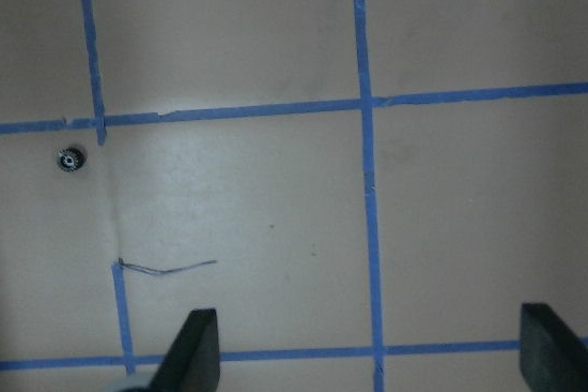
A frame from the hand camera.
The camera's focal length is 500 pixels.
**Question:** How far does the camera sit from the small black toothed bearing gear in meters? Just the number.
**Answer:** 0.464

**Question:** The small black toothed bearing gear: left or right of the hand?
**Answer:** left

